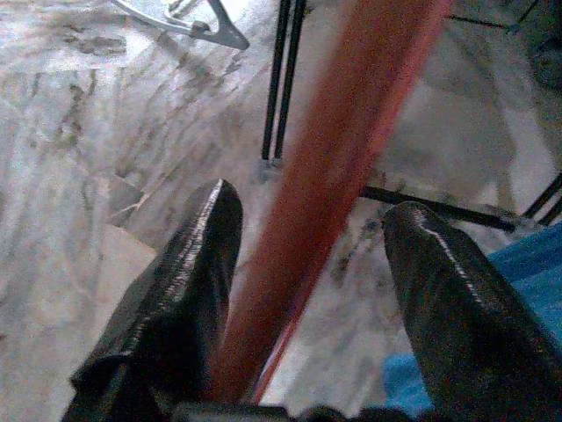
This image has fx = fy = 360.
Input: Say which is more distant from the camera: pixel <141, 182> or pixel <248, 14>.
Output: Pixel <248, 14>
Input: Compared with pixel <55, 294>, is pixel <78, 130> farther from the camera? True or false?
Output: True
Input: Determine whether pixel <82, 335> is positioned at a distance of less than 100 centimetres from the camera. True or false?
Output: True
Input: I'd like the distance from the camera to pixel <198, 208>. In cm, please.
Output: 8.2 centimetres
